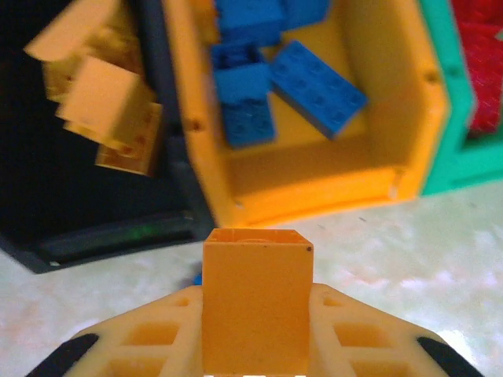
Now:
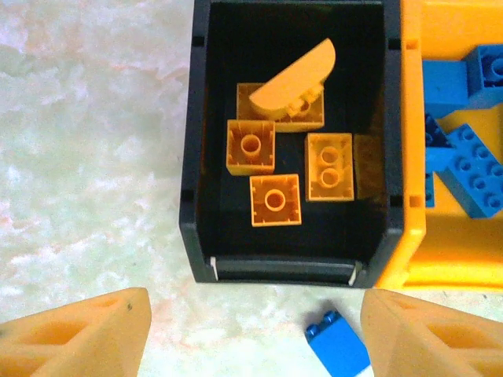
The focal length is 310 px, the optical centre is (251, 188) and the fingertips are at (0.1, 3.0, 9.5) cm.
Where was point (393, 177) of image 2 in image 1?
[169, 105]
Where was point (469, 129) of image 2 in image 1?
[298, 46]
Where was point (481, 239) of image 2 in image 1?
[346, 160]
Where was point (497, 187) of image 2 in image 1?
[339, 99]
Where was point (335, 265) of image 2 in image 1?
[163, 220]
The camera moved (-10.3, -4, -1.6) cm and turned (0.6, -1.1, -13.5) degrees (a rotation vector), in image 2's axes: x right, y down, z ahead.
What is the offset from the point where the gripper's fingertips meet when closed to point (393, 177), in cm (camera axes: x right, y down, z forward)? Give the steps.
In image 1: (169, 105)
Lens distortion: small
Corrected for the turn = (169, 105) rotated by (-0.6, 1.1, 13.5) degrees = (197, 93)
Disparity in x = 197 - 393 = -196 px
Pixels from centre = 197 - 251 = -54 px
Depth = (focal length * move right - pixels from centre * move ahead) / disparity = (310 * (-10.3) - (-54) * (-1.6)) / (-196) = (-3193 - 86.4) / (-196) = -3279.4 / (-196) = 16.7 cm
Right of the camera = (x - centre x) * depth / focal length = (393 - 251) * 16.7 / 310 = 7.6 cm
Down from the camera = (y - centre y) * depth / focal length = (177 - 188) * 16.7 / 310 = -0.6 cm
From the fingertips = (right, down, depth) - fingertips = (7.6, -0.6, 16.7) - (0.1, 3.0, 9.5) = (7.5, -3.6, 7.2) cm
Between the fingers? no
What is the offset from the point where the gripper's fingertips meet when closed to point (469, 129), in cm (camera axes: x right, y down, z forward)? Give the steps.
In image 1: (298, 46)
Lens distortion: small
Corrected for the turn = (298, 46) rotated by (-0.6, 1.1, 13.5) degrees = (335, 65)
Disparity in x = 335 - 469 = -134 px
Pixels from centre = 335 - 251 = 84 px
Depth = (focal length * move right - pixels from centre * move ahead) / disparity = (310 * (-10.3) - 84 * (-1.6)) / (-134) = (-3193 - (-134.4)) / (-134) = -3058.6 / (-134) = 22.8 cm
Right of the camera ≈ 16.3 cm
Down from the camera ≈ -4.3 cm
From the fingertips = (right, down, depth) - fingertips = (16.3, -4.3, 22.8) - (0.1, 3.0, 9.5) = (16.2, -7.3, 13.3) cm
Between the fingers? no
